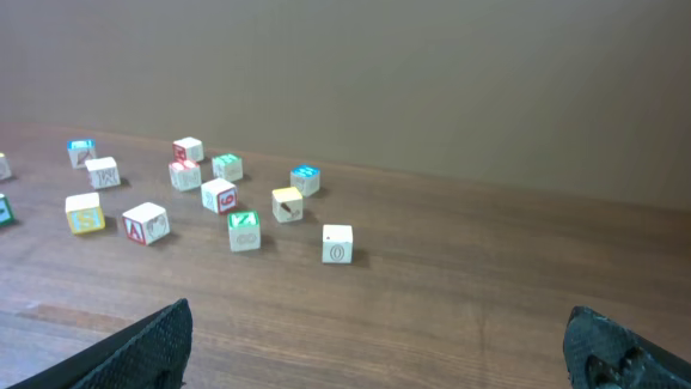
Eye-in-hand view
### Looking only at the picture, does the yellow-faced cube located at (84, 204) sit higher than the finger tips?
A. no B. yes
B

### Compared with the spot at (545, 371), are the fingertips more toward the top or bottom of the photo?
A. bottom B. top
B

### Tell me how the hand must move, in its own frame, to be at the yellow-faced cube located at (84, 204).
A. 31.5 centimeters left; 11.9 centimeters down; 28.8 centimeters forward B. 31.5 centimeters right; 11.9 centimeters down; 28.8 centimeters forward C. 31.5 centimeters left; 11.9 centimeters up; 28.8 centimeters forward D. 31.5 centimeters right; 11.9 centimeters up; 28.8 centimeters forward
A

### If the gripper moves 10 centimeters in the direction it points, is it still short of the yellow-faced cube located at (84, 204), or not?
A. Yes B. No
A

